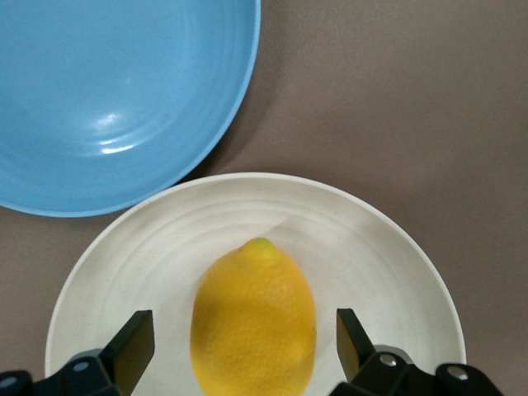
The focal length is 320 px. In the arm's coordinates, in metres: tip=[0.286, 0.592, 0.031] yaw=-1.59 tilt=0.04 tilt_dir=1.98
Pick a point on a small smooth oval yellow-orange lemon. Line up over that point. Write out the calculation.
Small smooth oval yellow-orange lemon: pixel (253, 326)
Where the gripper would land: (245, 315)
Offset right in the picture ≈ 0.007 m
Offset up in the picture ≈ 0.011 m (measured in the arm's xy plane; from this camera angle, the point appears below the landing spot)
Picture right, in the arm's axes = (cos(yaw), sin(yaw)) = (cos(-1.59), sin(-1.59)) = (-0.019, -1.000)
Picture up, in the arm's axes = (-sin(yaw), cos(yaw)) = (1.000, -0.019)
Move = offset right × picture right + offset up × picture up = 0.007 × (-0.019, -1.000) + 0.011 × (1.000, -0.019) = (0.011, -0.007) m
New position = tip + move = (0.286, 0.592) + (0.011, -0.007) = (0.297, 0.585) m
Distance to move = √(0.011² + (-0.007)²) = 0.013 m
Lined up already (within 0.02 m)? 0.013 < 0.02, so yes
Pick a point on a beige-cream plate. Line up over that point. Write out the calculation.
Beige-cream plate: pixel (371, 247)
Where the gripper would land: (245, 315)
Offset right in the picture ≈ 0.066 m
Offset up in the picture ≈ 0.032 m
Picture right, in the arm's axes = (cos(yaw), sin(yaw)) = (cos(-1.59), sin(-1.59)) = (-0.019, -1.000)
Picture up, in the arm's axes = (-sin(yaw), cos(yaw)) = (1.000, -0.019)
Move = offset right × picture right + offset up × picture up = 0.066 × (-0.019, -1.000) + 0.032 × (1.000, -0.019) = (0.031, -0.067) m
New position = tip + move = (0.286, 0.592) + (0.031, -0.067) = (0.317, 0.525) m
Distance to move = √(0.031² + (-0.067)²) = 0.074 m
Lined up already (within 0.02 m)? 0.074 ≥ 0.02, so no
